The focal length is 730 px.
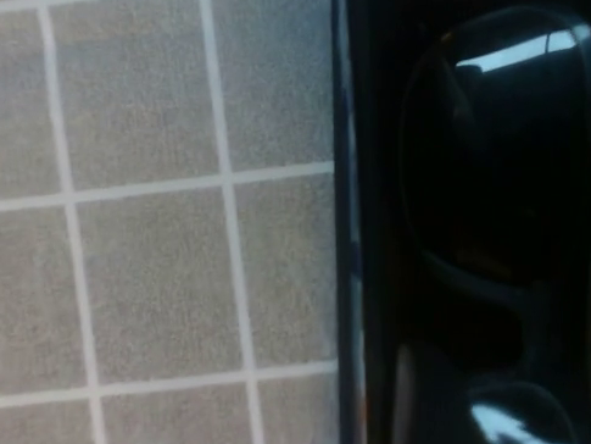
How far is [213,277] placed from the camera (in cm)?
17.6

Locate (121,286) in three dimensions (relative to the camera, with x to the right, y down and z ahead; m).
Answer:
(-0.042, 0.016, 0.176)

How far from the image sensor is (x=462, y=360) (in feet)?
0.537

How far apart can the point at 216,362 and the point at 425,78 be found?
0.269 ft

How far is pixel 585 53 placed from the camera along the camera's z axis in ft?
0.528

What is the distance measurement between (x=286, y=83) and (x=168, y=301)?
6.0 cm

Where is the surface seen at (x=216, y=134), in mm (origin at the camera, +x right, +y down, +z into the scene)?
(-19, -21, 176)

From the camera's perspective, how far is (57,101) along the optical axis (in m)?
0.177

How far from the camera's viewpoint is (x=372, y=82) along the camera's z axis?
168 millimetres

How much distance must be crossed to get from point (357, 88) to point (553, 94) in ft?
0.137

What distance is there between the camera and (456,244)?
0.164 metres

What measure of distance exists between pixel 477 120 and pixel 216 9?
0.217 ft

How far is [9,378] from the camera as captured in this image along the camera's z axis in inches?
6.96

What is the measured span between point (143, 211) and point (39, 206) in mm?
25

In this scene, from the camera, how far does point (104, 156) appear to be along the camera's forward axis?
0.177 meters

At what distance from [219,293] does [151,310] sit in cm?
1.7

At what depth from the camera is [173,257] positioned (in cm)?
17.6

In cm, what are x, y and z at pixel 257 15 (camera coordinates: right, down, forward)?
(-0.9, -4.9, 17.6)
